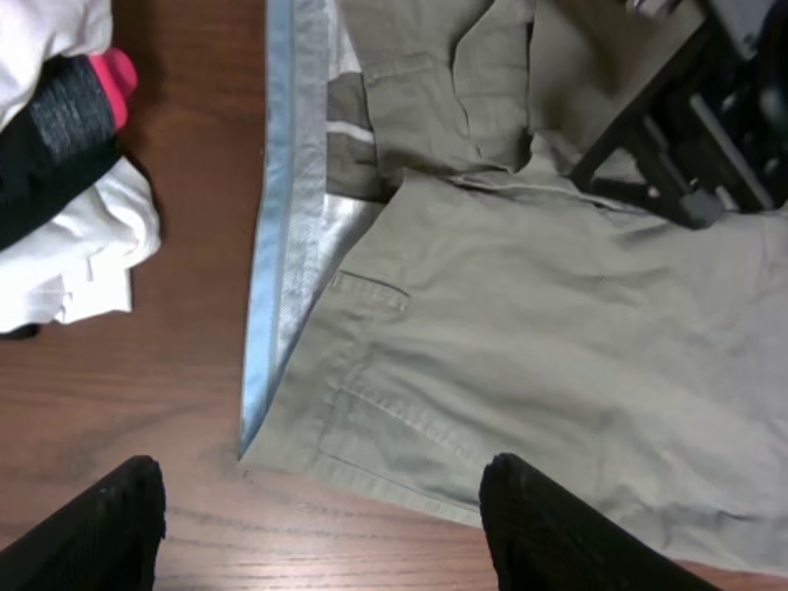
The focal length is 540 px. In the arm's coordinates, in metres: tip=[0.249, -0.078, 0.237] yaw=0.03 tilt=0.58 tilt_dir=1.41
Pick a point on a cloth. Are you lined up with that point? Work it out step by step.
Cloth: pixel (53, 278)
Spot straight below the gripper: (275, 387)
Offset right in the picture: about -0.124 m
Offset up in the picture: about 0.062 m
Picture right, in the arm's axes = (cos(yaw), sin(yaw)) = (cos(0.03), sin(0.03)) = (1.000, 0.030)
Picture up, in the arm's axes = (-sin(yaw), cos(yaw)) = (-0.030, 1.000)
Move = offset right * picture right + offset up * picture up = -0.124 * (1.000, 0.030) + 0.062 * (-0.030, 1.000) = (-0.126, 0.058) m
Goal = tip + move = (0.249, -0.078) + (-0.126, 0.058) = (0.123, -0.020) m
Length of the move = sqrt((-0.126)^2 + 0.058^2) = 0.139 m
Lined up (within 0.02 m)? 0.139 >= 0.02, so no
